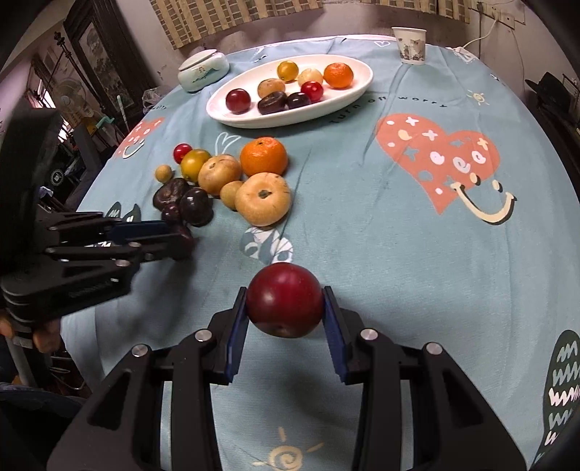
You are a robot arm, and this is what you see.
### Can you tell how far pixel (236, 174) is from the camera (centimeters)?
about 21 centimeters

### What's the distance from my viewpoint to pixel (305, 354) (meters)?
about 0.13 meters

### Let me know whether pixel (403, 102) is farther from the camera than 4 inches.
yes

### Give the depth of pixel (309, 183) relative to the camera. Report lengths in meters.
about 0.20 meters

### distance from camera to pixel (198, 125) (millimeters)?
about 310 millimeters

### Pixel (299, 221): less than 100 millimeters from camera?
no

